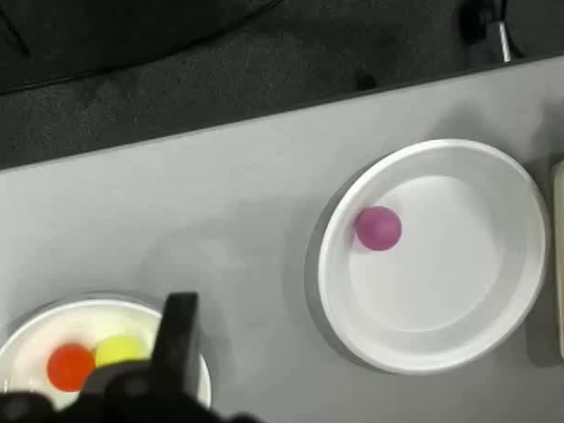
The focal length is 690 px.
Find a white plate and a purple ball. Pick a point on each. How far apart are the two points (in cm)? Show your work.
White plate: at (430, 299), depth ~ 66.1 cm
Purple ball: at (377, 224), depth ~ 59.4 cm
Offset in the image plane ~ 9.6 cm
Depth offset = 66.1 - 59.4 = 6.7 cm
Straight-line distance = sqrt(offset in the image plane**2 + depth offset**2) = sqrt(9.6**2 + 6.7**2) = 11.7 cm
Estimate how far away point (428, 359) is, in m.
0.662
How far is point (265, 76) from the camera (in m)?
1.316
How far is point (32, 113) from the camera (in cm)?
124.7
